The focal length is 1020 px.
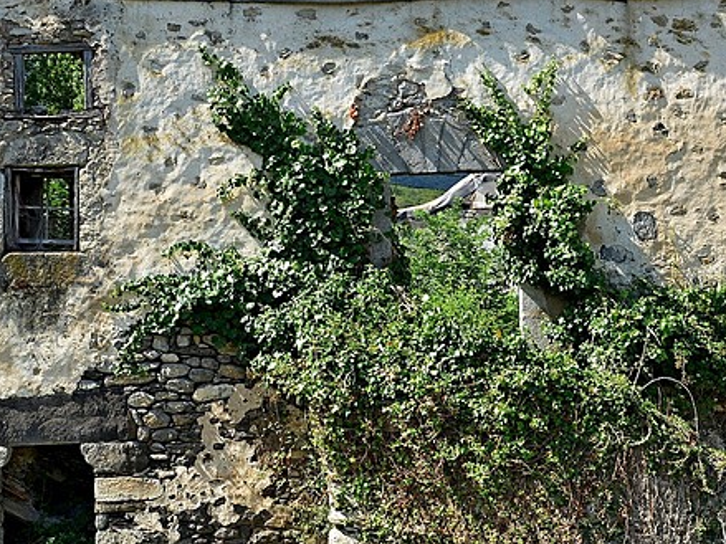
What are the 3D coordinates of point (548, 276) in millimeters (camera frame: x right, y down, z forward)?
(1578, 41, 8737)

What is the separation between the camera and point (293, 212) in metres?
8.77

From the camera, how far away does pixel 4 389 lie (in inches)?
343

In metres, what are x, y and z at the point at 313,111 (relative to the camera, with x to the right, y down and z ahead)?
(-0.44, -1.42, 8.98)

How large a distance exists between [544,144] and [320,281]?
231 cm

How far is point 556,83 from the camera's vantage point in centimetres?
914

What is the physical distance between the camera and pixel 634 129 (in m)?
9.17

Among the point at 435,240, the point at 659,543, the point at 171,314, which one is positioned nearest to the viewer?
the point at 659,543

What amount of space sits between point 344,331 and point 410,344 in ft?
1.93

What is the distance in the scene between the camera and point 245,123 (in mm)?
8842

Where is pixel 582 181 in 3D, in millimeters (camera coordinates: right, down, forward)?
(1968, -816, 9170)

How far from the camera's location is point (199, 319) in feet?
28.7

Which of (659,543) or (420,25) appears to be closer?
(659,543)

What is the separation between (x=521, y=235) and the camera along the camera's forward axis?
8.86 m

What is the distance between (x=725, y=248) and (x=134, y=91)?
5.41 metres

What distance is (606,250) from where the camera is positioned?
9.15m

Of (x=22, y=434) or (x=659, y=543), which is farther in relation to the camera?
(x=22, y=434)

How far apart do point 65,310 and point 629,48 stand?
5.50 meters

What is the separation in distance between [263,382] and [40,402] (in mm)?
1937

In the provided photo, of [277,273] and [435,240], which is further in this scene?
[435,240]

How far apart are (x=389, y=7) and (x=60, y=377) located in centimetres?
436

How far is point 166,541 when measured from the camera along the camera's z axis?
28.5ft

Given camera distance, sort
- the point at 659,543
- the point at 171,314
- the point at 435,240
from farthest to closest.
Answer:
the point at 435,240 > the point at 171,314 > the point at 659,543
